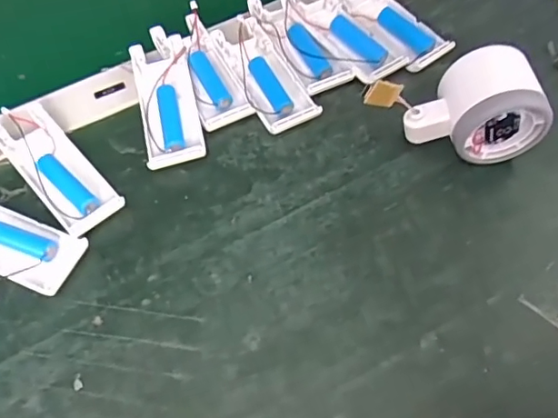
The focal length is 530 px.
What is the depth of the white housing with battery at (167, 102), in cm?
37.8
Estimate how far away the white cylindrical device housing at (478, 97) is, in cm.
35.0
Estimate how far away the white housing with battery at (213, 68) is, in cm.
39.8
